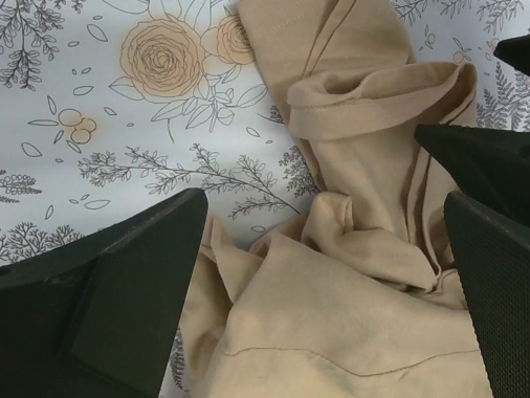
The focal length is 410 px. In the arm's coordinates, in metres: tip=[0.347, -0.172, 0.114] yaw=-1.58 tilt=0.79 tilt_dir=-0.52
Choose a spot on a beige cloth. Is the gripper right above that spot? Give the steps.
Beige cloth: pixel (341, 304)
Going straight down, the gripper lands at: (250, 150)
Error right in the picture ≈ 0.024 m
Error up in the picture ≈ -0.066 m
Picture right, in the arm's axes = (cos(yaw), sin(yaw)) = (cos(-1.58), sin(-1.58)) = (-0.009, -1.000)
Picture up, in the arm's axes = (-sin(yaw), cos(yaw)) = (1.000, -0.009)
Move = error right × picture right + error up × picture up = 0.024 × (-0.009, -1.000) + (-0.066) × (1.000, -0.009) = (-0.066, -0.023) m
Target = tip + move = (0.347, -0.172) + (-0.066, -0.023) = (0.281, -0.195) m
Length of the move = √((-0.066)² + (-0.023)²) = 0.070 m
Lined up (within 0.02 m)? 0.070 ≥ 0.02, so no
